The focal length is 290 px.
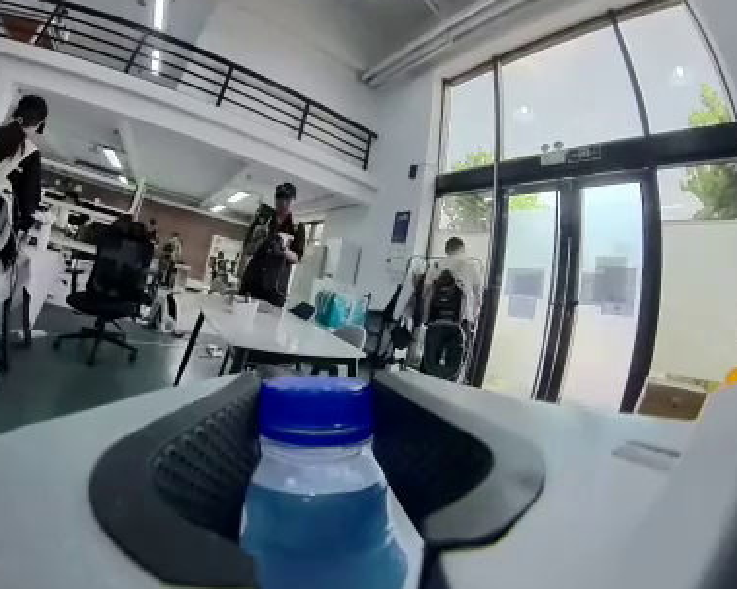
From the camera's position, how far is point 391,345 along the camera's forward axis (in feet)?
12.551

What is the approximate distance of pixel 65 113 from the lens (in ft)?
7.676

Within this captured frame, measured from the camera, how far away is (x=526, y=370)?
2.958 metres

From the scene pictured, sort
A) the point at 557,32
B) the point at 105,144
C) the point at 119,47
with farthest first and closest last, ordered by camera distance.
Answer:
the point at 105,144
the point at 557,32
the point at 119,47

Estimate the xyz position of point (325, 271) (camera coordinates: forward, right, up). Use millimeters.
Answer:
(4666, -678, 364)

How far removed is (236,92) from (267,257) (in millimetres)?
2680

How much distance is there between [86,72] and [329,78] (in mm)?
3646

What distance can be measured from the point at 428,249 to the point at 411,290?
2.665 ft

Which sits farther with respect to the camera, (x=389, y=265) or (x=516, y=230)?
(x=389, y=265)

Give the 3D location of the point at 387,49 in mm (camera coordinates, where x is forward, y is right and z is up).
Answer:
(4438, 571, 4598)

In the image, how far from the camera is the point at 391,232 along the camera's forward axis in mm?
4148

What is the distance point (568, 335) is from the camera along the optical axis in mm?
2692

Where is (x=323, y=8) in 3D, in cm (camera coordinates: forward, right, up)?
(352.4, -55.7, 485.7)

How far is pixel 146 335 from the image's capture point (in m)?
2.529

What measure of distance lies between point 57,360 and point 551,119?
5.149 metres

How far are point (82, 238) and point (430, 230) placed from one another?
4643 millimetres

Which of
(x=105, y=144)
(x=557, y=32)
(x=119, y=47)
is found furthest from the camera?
(x=105, y=144)

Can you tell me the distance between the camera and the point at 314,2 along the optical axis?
11.116 feet

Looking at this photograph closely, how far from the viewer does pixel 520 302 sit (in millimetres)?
3088

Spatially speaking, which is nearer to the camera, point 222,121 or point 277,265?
point 277,265

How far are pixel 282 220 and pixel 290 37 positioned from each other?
3725mm

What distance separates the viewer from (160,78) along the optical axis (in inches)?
98.44

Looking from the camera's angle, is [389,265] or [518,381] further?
[389,265]
